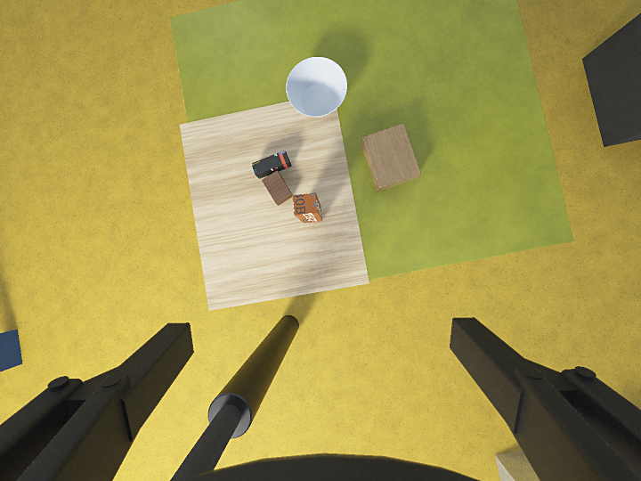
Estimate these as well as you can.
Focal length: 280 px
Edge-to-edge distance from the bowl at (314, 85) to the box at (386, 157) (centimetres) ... 7.2
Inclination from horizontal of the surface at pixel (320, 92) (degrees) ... 0
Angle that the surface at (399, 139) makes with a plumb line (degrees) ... 90
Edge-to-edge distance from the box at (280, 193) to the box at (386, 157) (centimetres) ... 16.5
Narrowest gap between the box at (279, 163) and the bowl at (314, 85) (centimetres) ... 7.4
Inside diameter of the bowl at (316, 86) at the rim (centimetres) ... 11.4
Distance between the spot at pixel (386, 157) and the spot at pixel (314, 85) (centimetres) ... 22.1
